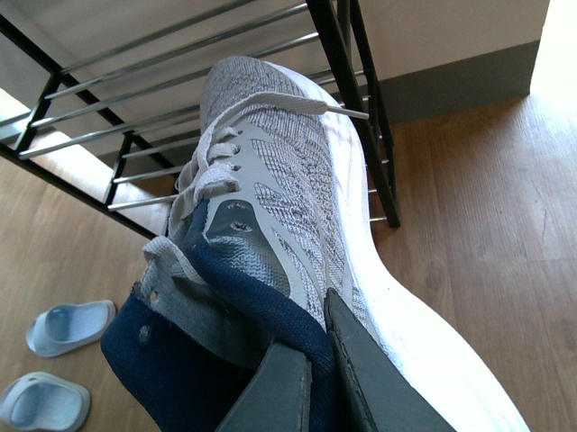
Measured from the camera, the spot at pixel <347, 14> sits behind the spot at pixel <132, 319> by 0.242m.
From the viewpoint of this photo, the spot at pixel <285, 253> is 0.095m away.
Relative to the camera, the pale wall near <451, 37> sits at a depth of 0.513m.
